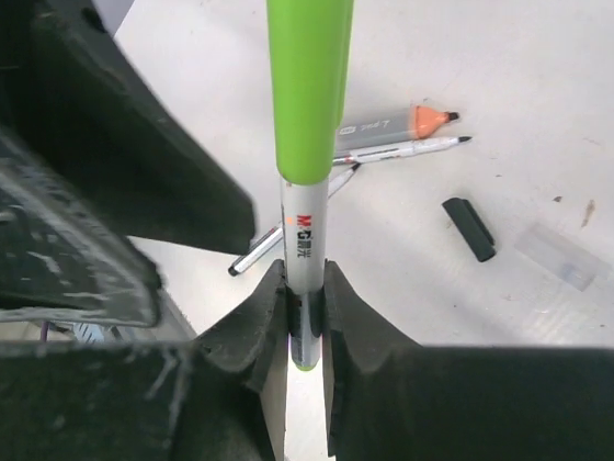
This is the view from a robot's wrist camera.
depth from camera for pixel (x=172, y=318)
38.2cm
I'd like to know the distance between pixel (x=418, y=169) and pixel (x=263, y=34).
22.6cm
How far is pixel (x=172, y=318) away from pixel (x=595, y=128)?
34.5cm
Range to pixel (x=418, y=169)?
28.4cm
